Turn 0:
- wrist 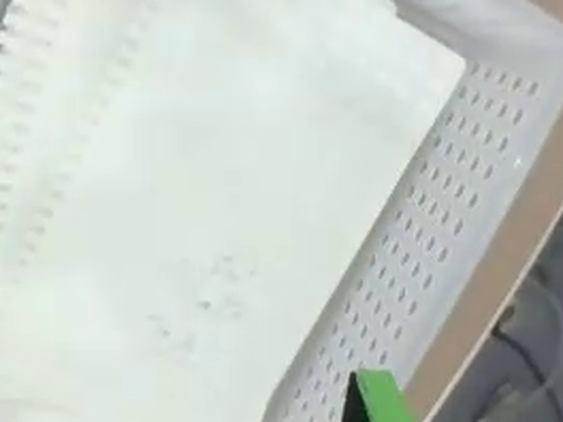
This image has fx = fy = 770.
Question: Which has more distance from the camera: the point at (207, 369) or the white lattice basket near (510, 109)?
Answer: The point at (207, 369).

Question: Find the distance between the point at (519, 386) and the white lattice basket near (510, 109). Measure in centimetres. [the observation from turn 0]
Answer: 123.3 centimetres.

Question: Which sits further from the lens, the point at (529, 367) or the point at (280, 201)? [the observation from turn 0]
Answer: The point at (529, 367).

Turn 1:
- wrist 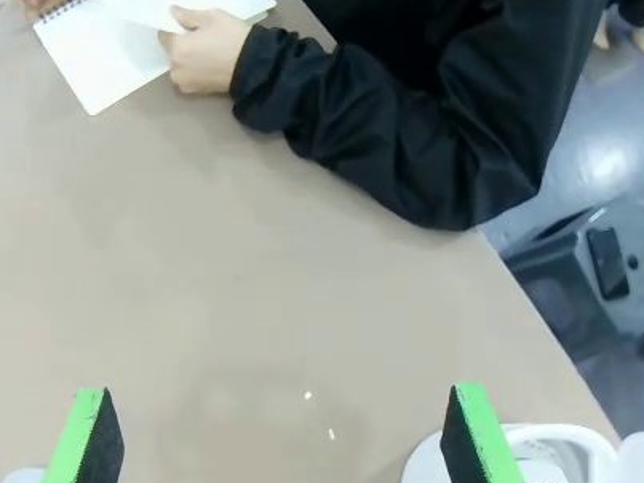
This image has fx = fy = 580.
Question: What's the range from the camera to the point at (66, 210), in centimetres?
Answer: 48.4 centimetres.

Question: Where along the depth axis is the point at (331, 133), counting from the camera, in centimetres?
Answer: 48.1 centimetres.

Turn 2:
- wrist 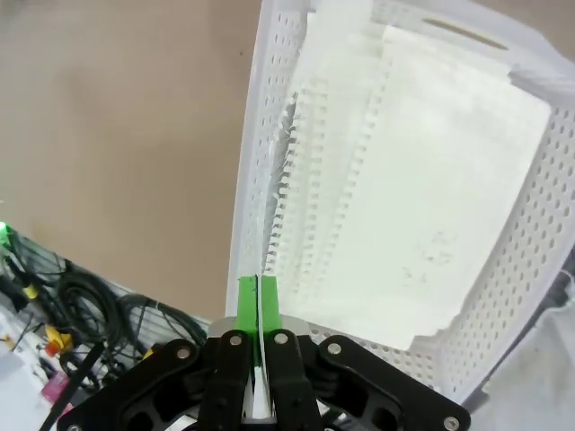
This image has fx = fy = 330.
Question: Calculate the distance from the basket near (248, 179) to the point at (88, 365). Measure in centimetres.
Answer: 59.4 centimetres.

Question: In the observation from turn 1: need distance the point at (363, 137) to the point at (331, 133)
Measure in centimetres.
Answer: 2.7 centimetres.

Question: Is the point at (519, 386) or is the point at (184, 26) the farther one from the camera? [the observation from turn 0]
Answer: The point at (519, 386).

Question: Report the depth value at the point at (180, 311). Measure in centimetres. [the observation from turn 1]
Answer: 47.5 centimetres.

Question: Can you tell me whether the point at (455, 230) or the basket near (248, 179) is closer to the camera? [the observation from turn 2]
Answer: The basket near (248, 179).

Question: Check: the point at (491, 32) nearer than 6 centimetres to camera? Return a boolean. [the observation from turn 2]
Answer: False

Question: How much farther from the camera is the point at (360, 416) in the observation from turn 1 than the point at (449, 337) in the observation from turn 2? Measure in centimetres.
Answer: 19.0 centimetres.

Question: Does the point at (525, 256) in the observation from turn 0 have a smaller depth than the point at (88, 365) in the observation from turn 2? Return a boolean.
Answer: True

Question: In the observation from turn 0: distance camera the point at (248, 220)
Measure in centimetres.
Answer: 34.3 centimetres.

